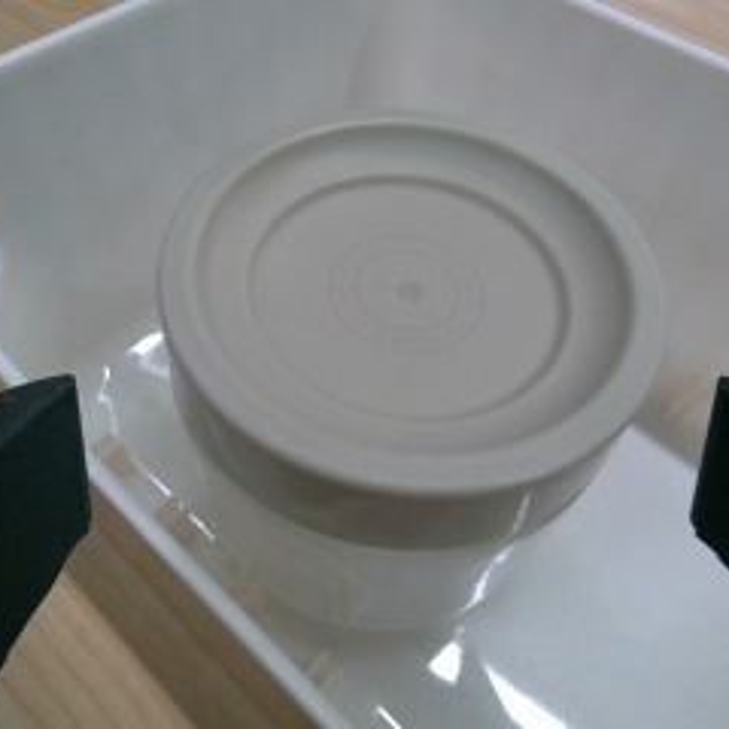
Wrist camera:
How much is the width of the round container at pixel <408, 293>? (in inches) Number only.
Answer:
2.9
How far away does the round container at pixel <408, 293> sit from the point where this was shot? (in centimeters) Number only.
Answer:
10.8
